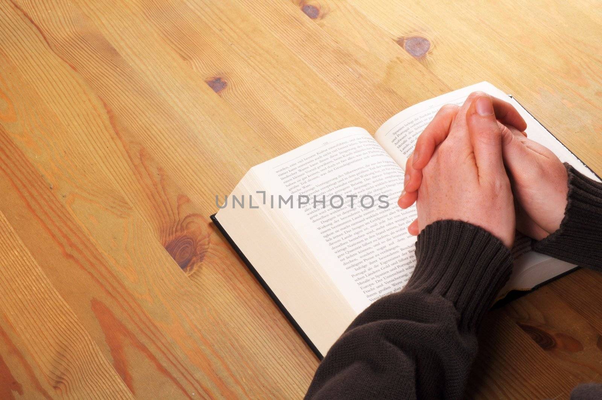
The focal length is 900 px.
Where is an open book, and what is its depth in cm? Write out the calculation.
Position in the image: (350, 220)
Edge pixels: (239, 253), (567, 151)
Size in pixels = sqrt((567 - 239)^2 + (253 - 151)^2) = 343 px
True size: about 29.6 cm
Depth = focal length * true size / size in pixels = 900 * 29.6 / 343 = 77.7 cm
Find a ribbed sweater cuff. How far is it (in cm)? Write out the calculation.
Position in the image: (460, 267)
Edge pixels: (426, 228), (492, 301)
Size in pixels = sqrt((492 - 426)^2 + (301 - 228)^2) = 98 px
True size: about 8.0 cm
Depth = focal length * true size / size in pixels = 900 * 8.0 / 98 = 73.5 cm
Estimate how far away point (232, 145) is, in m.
0.875
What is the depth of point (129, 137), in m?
0.880
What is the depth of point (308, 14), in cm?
100.8
